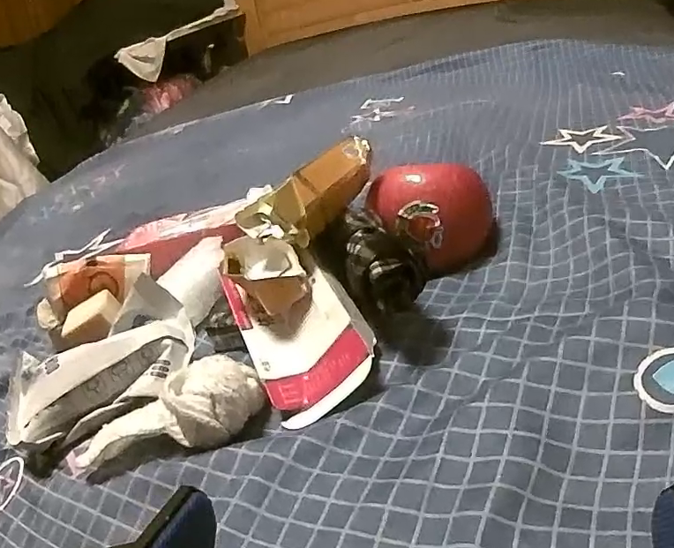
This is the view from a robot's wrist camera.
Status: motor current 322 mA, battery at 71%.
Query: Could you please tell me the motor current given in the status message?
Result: 322 mA
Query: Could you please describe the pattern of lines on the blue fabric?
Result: The blue fabric has a grid of pale lines on it.
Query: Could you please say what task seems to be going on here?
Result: Possibly picking up or sorting a pile of items
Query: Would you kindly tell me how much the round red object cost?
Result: I can't tell what the round red object cost from a photo.
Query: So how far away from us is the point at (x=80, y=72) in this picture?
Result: The depth is 168.5 centimeters.
